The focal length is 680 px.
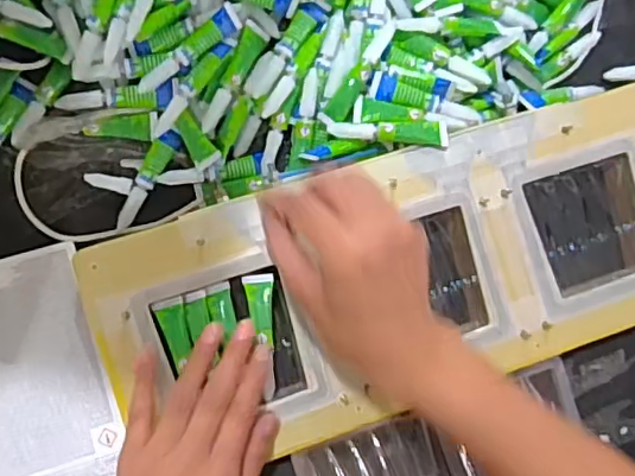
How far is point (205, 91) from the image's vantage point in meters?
0.461

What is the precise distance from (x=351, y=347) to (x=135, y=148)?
0.213 m

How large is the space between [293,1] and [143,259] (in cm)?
20.1

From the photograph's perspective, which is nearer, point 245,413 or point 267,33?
point 245,413

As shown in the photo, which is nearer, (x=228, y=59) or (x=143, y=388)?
(x=143, y=388)

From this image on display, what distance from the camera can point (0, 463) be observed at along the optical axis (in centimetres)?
42.5

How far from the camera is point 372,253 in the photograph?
344mm

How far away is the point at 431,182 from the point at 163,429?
0.784 ft

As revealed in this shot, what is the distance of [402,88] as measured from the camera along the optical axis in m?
0.476

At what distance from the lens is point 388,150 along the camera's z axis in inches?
18.87

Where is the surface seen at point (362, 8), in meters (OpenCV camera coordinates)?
(0.031, -0.157, 0.470)

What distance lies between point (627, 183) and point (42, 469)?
1.487ft

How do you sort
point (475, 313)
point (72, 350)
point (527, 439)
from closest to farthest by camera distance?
1. point (527, 439)
2. point (72, 350)
3. point (475, 313)

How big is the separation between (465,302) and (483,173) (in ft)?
0.310

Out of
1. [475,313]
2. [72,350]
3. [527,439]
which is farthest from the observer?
[475,313]

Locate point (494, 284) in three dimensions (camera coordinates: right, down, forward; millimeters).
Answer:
(123, 33, 475)

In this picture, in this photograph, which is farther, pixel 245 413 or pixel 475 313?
pixel 475 313

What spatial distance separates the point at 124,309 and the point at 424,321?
18.9 cm

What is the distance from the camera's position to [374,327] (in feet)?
1.194

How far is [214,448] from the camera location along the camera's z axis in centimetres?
37.8

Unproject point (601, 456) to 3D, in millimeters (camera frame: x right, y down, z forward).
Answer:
(153, 119, 366)

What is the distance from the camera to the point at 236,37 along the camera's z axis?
45.9 cm

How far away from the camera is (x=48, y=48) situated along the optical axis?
0.445 m
